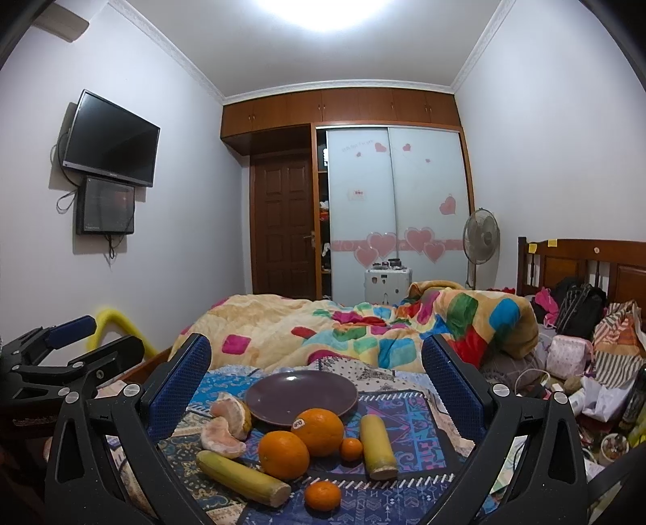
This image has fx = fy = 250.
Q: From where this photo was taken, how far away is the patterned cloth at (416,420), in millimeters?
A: roughly 306 mm
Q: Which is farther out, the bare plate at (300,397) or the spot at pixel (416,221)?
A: the spot at pixel (416,221)
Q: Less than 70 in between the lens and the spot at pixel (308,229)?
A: nope
